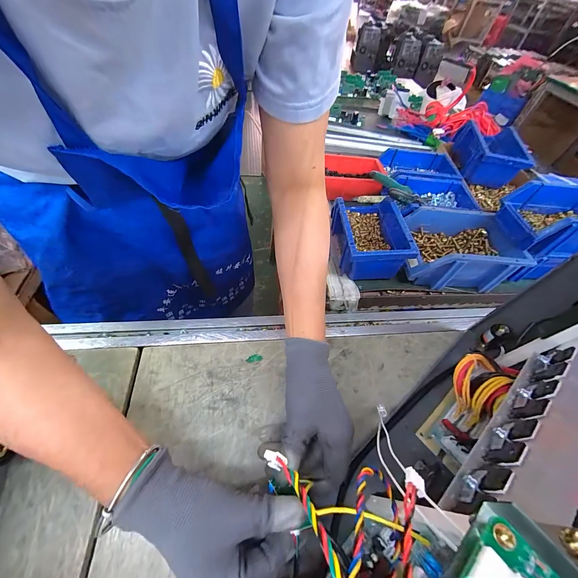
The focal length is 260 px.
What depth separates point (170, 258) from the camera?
1.404 ft

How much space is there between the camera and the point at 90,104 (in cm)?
15.5

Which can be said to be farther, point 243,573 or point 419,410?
point 419,410

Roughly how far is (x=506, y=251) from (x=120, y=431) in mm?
572

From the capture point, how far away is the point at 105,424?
21.6cm

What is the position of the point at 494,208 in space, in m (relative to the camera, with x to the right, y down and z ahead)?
(0.421, -0.166, 0.529)

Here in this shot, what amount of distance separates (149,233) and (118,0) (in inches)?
11.75

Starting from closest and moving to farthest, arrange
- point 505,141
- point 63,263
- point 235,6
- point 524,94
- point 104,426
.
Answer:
1. point 235,6
2. point 104,426
3. point 63,263
4. point 505,141
5. point 524,94

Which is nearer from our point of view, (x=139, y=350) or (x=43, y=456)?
(x=43, y=456)

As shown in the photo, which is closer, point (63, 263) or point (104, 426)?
point (104, 426)

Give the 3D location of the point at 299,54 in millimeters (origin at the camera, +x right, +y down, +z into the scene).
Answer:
(8, -180, 199)

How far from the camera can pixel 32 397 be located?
0.194m

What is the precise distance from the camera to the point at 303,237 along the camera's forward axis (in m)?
0.309

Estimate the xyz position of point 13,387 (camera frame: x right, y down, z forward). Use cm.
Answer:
(-20.3, 7.3, 19.0)

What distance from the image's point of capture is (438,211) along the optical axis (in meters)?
0.440

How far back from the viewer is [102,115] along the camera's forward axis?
16.3 cm

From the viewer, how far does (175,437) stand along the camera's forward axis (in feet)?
0.994

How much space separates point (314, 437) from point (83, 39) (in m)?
0.328

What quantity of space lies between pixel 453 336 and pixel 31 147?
0.520 metres

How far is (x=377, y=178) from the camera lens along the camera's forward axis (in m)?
0.495

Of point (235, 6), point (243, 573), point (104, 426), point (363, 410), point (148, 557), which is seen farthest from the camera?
point (363, 410)

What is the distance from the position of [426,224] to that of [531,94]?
81.78 inches

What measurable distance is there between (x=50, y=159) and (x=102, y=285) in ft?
0.939
